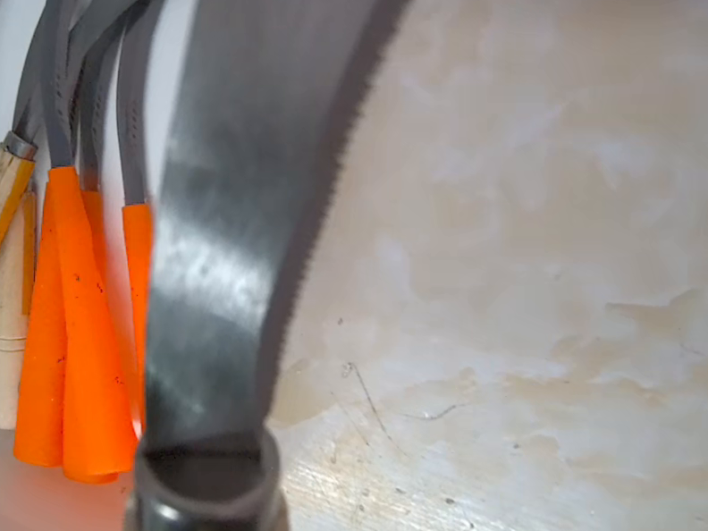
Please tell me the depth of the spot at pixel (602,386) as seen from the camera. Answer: 0.261 m.
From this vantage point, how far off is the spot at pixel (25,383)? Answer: 0.304 m.
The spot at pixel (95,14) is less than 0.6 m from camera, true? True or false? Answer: True.
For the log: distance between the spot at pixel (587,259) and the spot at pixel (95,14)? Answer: 0.243 m.
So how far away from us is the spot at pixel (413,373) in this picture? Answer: 0.277 m.
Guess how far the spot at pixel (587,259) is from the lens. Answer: 0.258 m.
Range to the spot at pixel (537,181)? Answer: 0.259 m.
